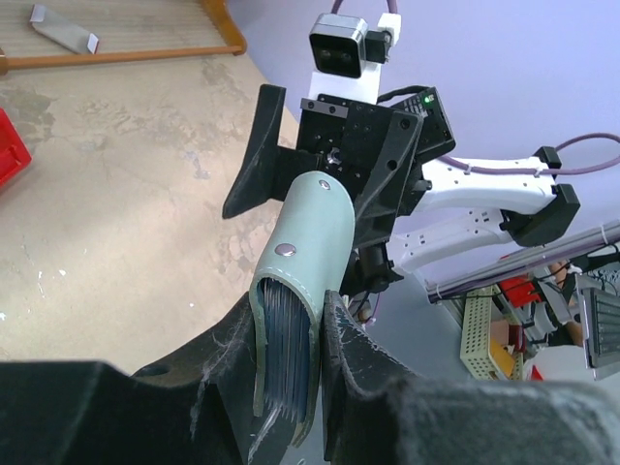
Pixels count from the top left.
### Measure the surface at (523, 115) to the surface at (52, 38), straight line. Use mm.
It's about 818 mm.

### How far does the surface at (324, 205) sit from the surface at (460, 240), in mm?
It comes to 476 mm.

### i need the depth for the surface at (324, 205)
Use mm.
Looks like 162 mm.

